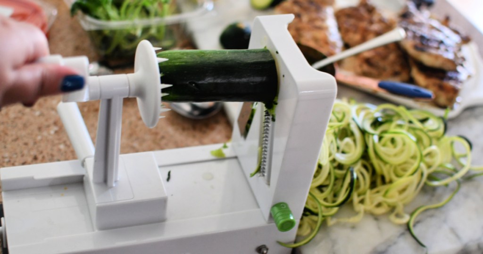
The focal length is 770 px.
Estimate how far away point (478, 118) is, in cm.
101.9
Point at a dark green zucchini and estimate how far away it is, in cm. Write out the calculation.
Pixel: (219, 76)
Opposite edges: (161, 74), (277, 78)
Span in the image = √((277 - 161)² + (78 - 74)²) = 116 px
Real span ≈ 10.3 cm
Depth = focal length · real span / span in the image = 770 · 10.3 / 116 = 68.4 cm
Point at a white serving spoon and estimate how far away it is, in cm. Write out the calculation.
Pixel: (364, 46)
Opposite edges: (313, 66), (404, 32)
Span in the image = √((404 - 313)² + (66 - 32)²) = 97 px
Real span ≈ 12.8 cm
Depth = focal length · real span / span in the image = 770 · 12.8 / 97 = 101.6 cm
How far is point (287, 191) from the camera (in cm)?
73.1
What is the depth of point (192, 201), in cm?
76.5
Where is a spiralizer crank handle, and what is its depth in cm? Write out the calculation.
Pixel: (120, 82)
Opposite edges: (38, 60), (163, 87)
Span in the image = √((163 - 38)² + (87 - 60)²) = 128 px
Real span ≈ 10.8 cm
Depth = focal length · real span / span in the image = 770 · 10.8 / 128 = 65.0 cm
